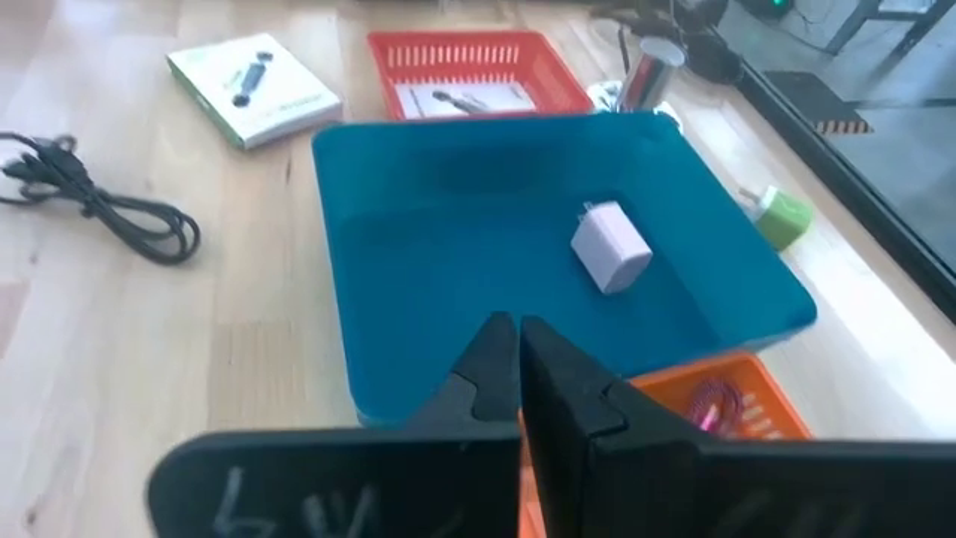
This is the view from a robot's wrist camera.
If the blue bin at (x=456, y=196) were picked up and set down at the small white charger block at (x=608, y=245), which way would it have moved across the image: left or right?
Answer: right
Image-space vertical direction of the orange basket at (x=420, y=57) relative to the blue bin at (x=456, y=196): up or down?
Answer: up
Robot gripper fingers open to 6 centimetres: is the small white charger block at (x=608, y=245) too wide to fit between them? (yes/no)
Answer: no
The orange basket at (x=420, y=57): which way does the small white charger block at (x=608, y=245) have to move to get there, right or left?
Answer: left
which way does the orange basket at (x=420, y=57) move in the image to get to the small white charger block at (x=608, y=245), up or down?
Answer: down
